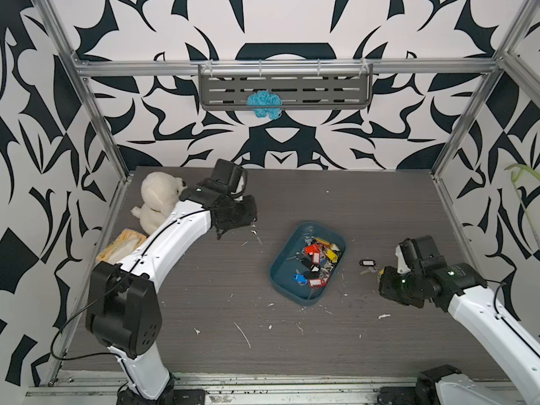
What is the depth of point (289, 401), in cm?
76.6
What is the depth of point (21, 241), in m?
0.760
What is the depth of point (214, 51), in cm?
92.3
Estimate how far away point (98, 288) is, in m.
0.467
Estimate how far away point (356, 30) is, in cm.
88.2
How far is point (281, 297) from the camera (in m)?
0.915
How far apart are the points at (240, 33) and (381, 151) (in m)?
0.642
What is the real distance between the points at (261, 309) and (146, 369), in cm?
38.2
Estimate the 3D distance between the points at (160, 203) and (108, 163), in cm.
39.9
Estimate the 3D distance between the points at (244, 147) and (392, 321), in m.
0.728
